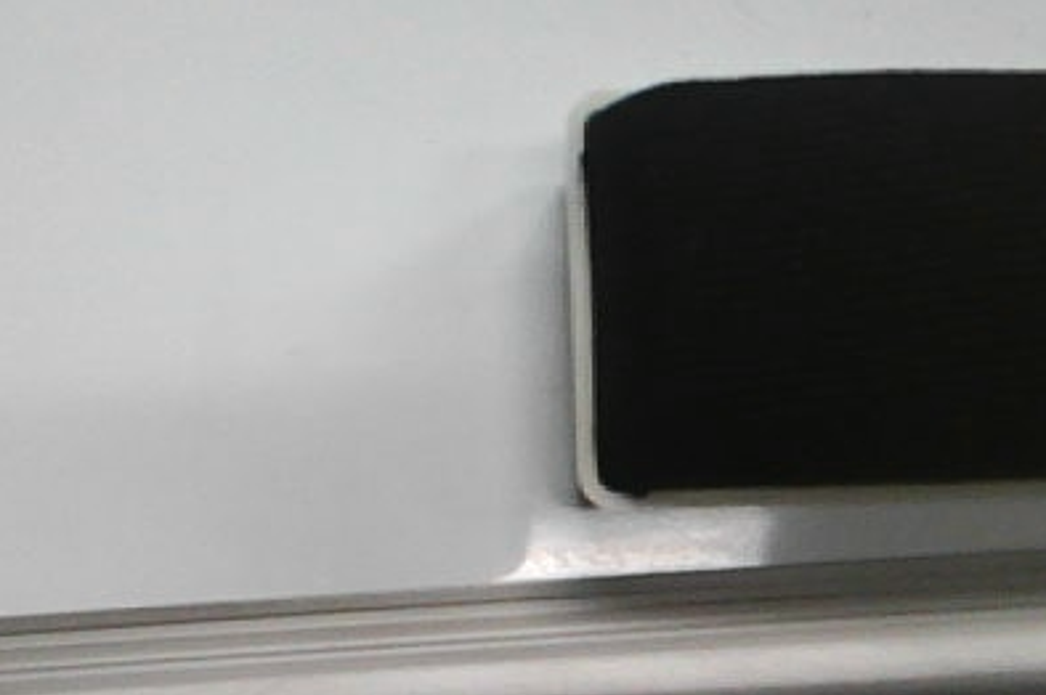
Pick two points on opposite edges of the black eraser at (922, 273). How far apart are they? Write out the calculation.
Physical size ≈ 5.2 cm
Edges: (915, 73), (931, 484)
Size in pixels = √((931 - 915)² + (484 - 73)²) = 411 px
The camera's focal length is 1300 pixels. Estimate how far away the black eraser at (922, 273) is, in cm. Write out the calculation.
Distance from the camera = focal length × physical size / size in pixels = 1300 × 5.2 / 411 = 16.4 cm
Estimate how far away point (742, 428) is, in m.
0.165
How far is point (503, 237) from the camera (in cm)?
19.5
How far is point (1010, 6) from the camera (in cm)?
19.6
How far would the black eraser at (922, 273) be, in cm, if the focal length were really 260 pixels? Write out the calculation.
Distance from the camera = focal length × physical size / size in pixels = 260 × 5.2 / 411 = 3.3 cm
